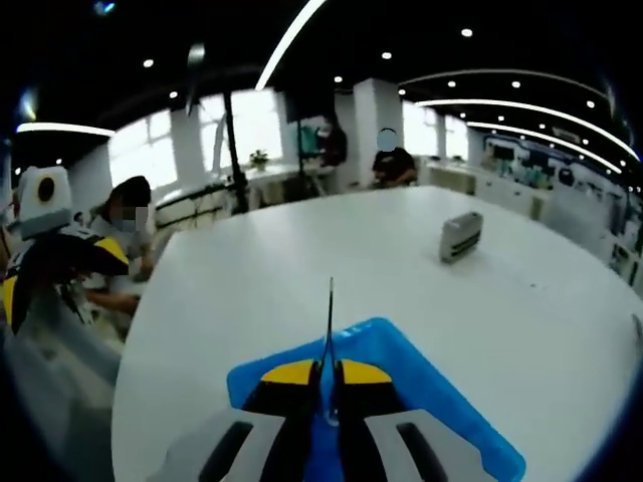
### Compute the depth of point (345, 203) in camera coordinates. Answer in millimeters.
676 mm

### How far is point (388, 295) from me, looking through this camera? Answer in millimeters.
262 mm

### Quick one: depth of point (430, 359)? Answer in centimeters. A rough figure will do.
17 cm

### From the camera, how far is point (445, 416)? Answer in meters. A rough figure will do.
0.09 m

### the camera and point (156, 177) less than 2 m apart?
no

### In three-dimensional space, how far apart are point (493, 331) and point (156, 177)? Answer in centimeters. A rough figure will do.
461 cm

